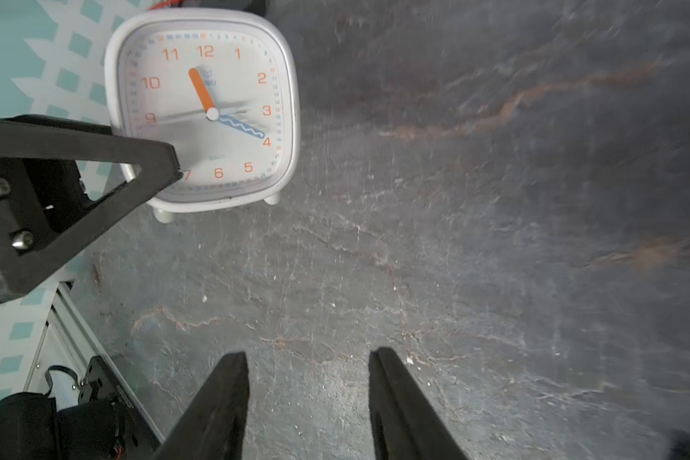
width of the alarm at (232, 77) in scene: 3.9 inches
